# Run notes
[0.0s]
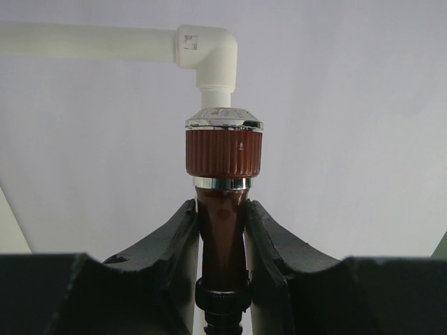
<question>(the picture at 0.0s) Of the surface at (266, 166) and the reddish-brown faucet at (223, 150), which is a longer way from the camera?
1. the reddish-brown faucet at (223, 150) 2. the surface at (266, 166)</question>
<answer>2</answer>
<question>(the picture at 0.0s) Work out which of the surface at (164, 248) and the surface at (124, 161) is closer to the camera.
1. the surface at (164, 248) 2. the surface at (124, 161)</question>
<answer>1</answer>
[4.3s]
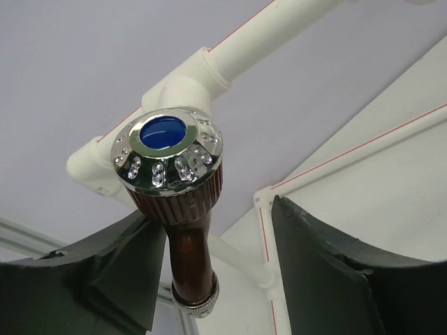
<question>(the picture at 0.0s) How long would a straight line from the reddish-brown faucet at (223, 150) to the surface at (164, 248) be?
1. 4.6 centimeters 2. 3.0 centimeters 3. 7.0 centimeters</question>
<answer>1</answer>
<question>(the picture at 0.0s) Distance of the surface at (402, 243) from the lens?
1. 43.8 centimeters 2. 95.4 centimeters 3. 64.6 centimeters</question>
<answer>3</answer>
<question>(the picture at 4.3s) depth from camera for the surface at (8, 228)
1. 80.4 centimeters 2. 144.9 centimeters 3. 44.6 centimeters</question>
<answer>3</answer>
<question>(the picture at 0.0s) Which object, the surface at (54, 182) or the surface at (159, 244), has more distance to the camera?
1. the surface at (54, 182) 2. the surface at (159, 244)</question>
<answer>1</answer>
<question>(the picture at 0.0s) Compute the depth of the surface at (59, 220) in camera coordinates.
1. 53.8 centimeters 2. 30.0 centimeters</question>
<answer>1</answer>
